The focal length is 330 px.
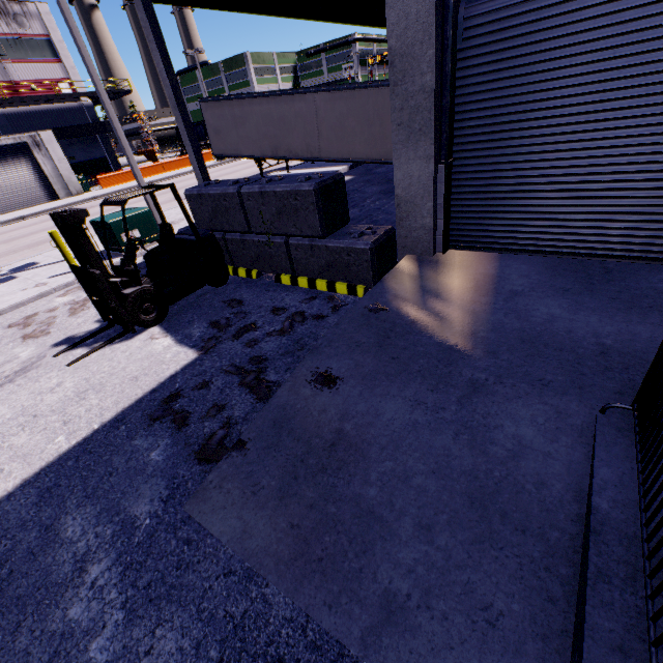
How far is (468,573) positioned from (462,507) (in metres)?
0.43

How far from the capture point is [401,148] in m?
5.37

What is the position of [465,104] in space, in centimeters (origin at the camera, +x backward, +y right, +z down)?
(-489, 198, -336)

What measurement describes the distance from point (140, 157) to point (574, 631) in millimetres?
54699

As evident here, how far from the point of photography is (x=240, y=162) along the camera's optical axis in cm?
3412

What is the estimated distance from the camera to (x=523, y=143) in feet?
15.6

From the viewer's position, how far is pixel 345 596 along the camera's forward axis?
2.36m

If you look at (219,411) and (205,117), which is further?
(205,117)

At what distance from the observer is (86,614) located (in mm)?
2543

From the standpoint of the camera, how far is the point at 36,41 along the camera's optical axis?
101 ft

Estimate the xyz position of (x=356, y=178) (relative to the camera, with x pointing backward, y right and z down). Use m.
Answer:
(-17.97, 1.38, -8.28)

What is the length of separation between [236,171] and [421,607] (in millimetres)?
30690

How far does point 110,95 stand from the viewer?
118 ft

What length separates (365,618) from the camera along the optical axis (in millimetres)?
2238

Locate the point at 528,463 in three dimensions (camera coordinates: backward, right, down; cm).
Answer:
(-271, 161, 108)

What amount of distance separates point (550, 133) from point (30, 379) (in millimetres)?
8763

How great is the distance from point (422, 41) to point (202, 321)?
5.50 m

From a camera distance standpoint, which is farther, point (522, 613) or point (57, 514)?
point (57, 514)

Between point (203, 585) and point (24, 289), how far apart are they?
10355mm

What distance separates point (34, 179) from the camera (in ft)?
88.2

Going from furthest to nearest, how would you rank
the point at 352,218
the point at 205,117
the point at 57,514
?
the point at 205,117 → the point at 352,218 → the point at 57,514

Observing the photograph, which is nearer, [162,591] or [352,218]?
[162,591]

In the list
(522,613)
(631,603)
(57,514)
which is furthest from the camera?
(57,514)
